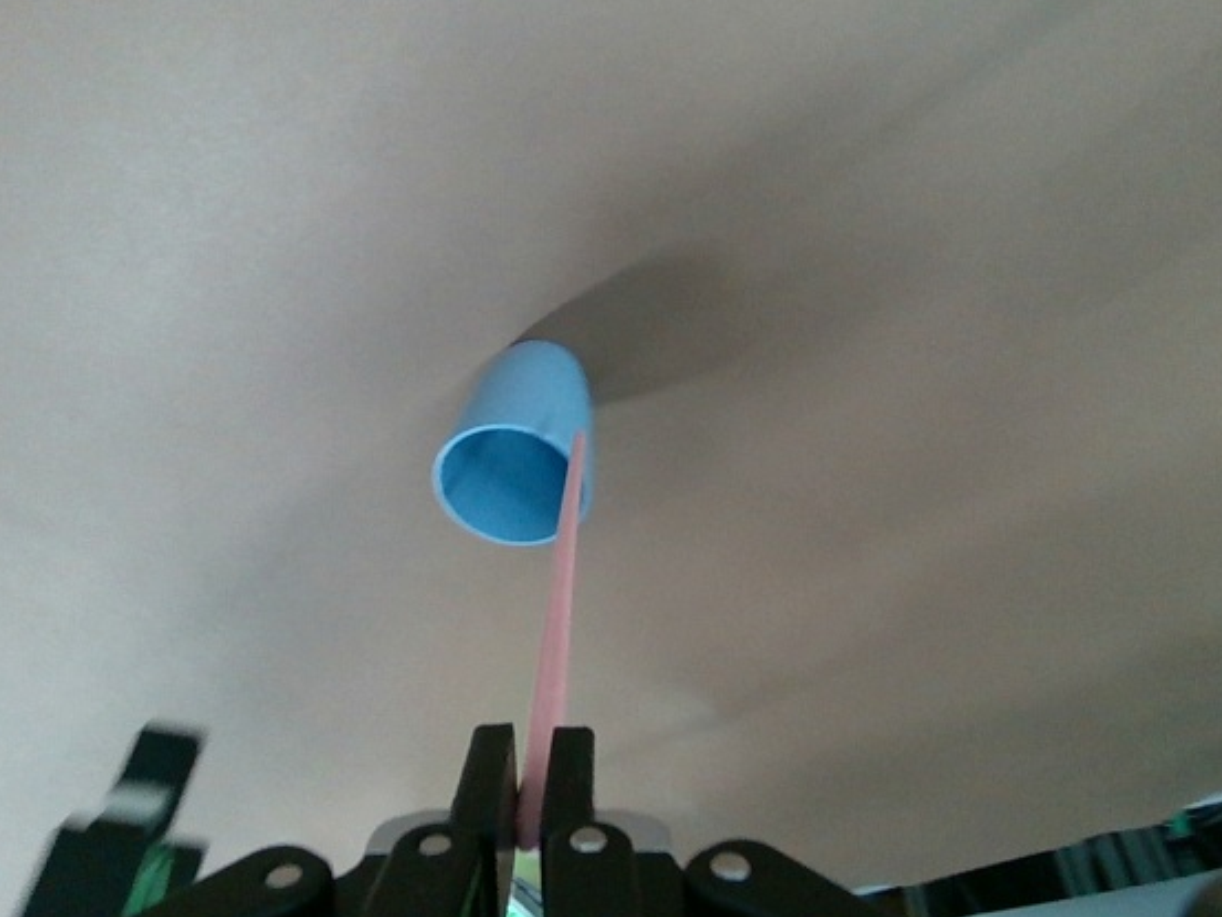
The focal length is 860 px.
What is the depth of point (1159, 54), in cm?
37.9
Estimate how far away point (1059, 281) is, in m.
0.449
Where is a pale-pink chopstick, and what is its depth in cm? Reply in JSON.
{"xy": [549, 697], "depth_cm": 17.8}
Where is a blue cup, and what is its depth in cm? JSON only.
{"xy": [500, 473], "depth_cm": 47.4}
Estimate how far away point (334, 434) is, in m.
0.552
